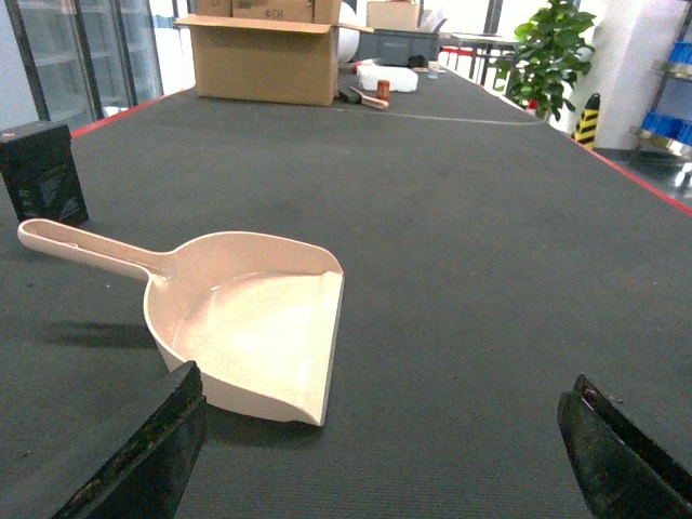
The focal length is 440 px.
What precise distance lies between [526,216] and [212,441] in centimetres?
59.8

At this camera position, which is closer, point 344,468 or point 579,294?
point 344,468

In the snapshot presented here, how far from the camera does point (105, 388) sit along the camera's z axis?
0.345 metres

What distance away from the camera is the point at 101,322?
1.342 feet

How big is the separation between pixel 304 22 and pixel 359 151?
0.642m

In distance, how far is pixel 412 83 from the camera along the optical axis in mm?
1971

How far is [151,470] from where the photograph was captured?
7.7cm

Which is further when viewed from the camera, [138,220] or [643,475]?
[138,220]

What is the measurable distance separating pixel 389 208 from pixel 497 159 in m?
0.436

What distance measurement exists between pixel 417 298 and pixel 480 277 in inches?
3.94

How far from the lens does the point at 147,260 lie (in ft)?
1.335

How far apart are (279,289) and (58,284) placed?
0.761 ft

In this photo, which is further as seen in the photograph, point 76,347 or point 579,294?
point 579,294

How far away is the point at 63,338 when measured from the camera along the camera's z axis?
392mm

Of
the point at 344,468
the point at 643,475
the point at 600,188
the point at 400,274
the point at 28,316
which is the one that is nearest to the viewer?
the point at 643,475

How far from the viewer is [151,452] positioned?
7.7cm

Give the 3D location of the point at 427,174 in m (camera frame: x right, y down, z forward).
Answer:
(0.146, -0.199, 0.907)

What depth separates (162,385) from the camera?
90 mm

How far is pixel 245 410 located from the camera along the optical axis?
331 mm

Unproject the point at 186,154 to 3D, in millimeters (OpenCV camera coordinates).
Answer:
(-383, -261, 973)

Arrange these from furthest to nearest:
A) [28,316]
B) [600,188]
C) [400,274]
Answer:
1. [600,188]
2. [400,274]
3. [28,316]

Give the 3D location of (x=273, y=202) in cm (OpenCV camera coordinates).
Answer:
(-14.3, -11.4, 73.6)
